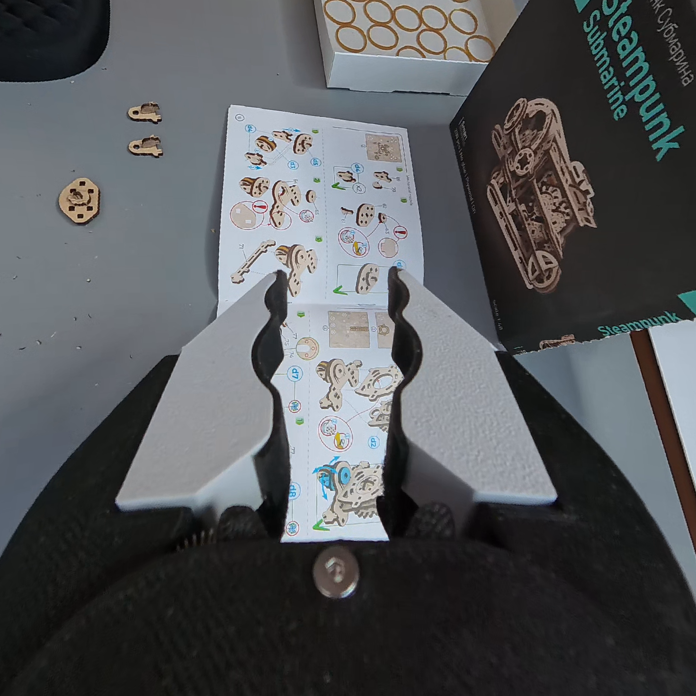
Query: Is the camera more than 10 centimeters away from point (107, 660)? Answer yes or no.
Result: No.
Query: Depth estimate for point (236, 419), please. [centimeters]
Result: 7.8 centimeters.
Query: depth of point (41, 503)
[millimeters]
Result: 64 millimeters.
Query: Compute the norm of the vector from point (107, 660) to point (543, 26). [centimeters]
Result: 29.5 centimeters.
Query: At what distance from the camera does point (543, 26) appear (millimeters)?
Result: 196 millimeters.
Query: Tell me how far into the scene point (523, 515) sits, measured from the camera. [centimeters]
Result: 6.5 centimeters.
